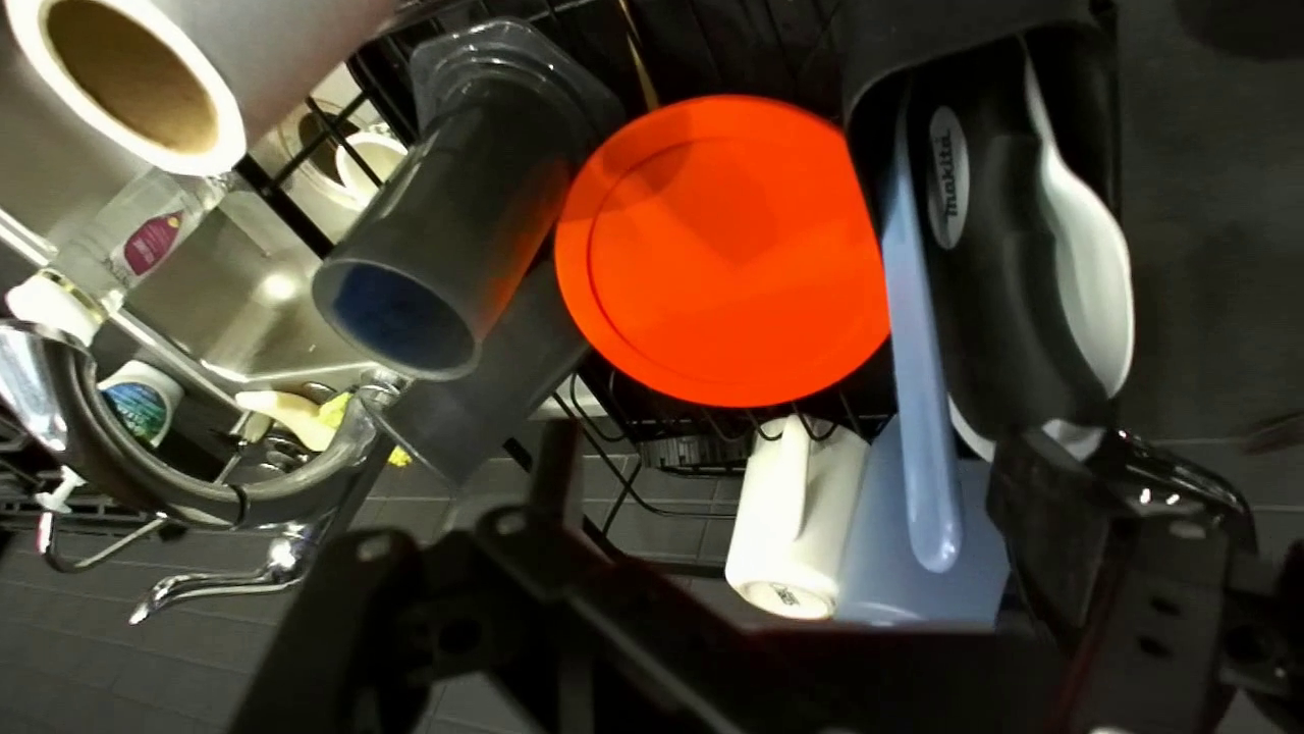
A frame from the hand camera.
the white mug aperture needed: 6.9 centimetres.
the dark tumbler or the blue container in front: The dark tumbler.
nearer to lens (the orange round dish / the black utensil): The black utensil.
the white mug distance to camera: 43.3 centimetres.
